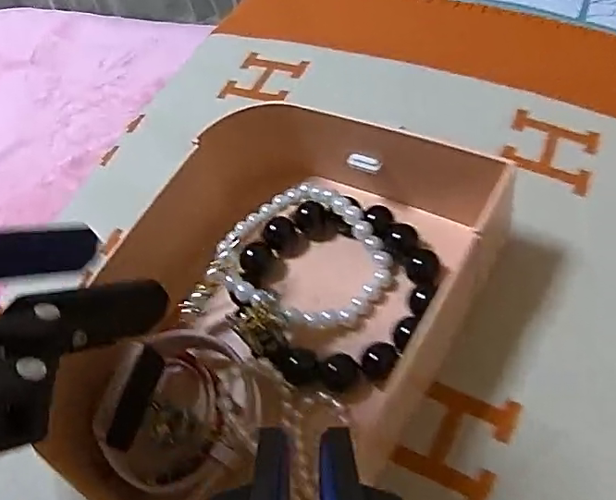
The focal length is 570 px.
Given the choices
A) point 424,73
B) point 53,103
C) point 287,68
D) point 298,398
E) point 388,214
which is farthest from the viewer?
point 53,103

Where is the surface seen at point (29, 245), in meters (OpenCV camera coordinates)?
(-0.097, -0.003, 0.181)

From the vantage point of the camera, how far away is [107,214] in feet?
0.994

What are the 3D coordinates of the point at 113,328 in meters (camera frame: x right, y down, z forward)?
(-0.058, 0.023, 0.160)

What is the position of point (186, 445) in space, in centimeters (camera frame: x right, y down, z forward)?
(-4.6, 7.3, 20.0)

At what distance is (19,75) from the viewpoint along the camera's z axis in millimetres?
708

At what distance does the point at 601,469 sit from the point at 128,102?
559 millimetres

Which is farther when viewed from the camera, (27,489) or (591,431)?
(27,489)

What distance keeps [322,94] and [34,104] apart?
494mm

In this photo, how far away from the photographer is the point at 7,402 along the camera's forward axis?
0.105 meters

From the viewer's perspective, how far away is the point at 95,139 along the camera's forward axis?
55.9cm

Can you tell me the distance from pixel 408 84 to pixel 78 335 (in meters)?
0.229

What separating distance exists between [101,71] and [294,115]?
48.8 centimetres

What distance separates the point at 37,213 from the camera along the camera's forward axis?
0.526 metres

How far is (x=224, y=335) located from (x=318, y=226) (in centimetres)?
6.3

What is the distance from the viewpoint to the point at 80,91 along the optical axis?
24.72 inches

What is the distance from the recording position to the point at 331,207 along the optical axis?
0.244 metres

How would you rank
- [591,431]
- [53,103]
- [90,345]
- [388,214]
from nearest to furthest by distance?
[90,345] → [591,431] → [388,214] → [53,103]

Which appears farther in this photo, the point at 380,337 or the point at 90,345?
the point at 380,337

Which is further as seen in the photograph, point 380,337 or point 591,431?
point 380,337

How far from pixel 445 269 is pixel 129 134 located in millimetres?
218

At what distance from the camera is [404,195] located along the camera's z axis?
0.809ft

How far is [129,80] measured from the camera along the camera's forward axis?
1.977 feet
